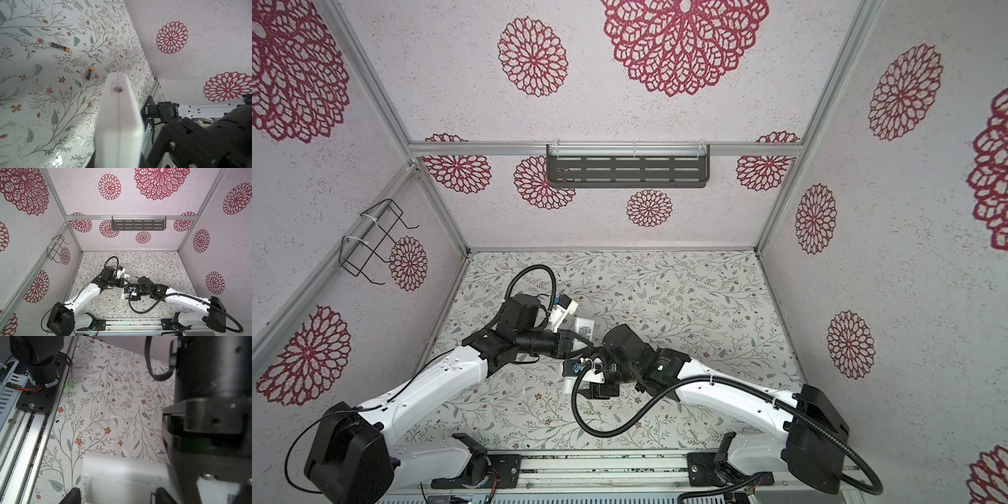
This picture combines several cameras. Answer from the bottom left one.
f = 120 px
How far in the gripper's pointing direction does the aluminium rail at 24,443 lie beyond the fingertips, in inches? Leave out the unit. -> 5.7
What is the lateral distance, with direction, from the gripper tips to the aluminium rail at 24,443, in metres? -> left by 0.194
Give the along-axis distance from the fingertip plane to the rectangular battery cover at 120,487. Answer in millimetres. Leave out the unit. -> 8
